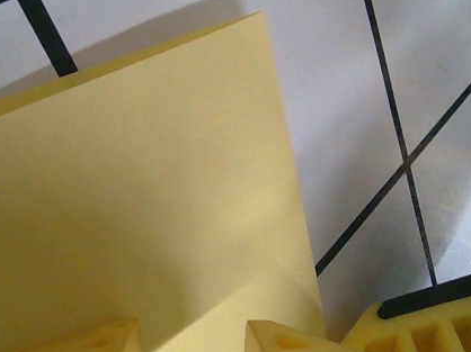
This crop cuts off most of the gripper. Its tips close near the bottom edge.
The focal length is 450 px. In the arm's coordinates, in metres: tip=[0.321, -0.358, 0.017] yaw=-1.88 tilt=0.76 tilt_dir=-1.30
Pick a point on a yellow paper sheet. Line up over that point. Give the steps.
Yellow paper sheet: pixel (126, 188)
Where the gripper would land: (171, 330)
Offset right in the image ≈ -0.013 m
Offset up in the image ≈ 0.033 m
Image right, in the arm's axes = (cos(yaw), sin(yaw)) = (cos(-1.88), sin(-1.88)) = (-0.304, -0.953)
Image up, in the arm's axes = (-sin(yaw), cos(yaw)) = (0.953, -0.304)
Move = offset right × image right + offset up × image up = -0.013 × (-0.304, -0.953) + 0.033 × (0.953, -0.304) = (0.035, 0.002) m
Target = tip + move = (0.321, -0.358) + (0.035, 0.002) = (0.356, -0.356) m
Length of the move = √(0.035² + 0.002²) = 0.035 m
Lined up already (within 0.02 m)? 0.035 ≥ 0.02, so no
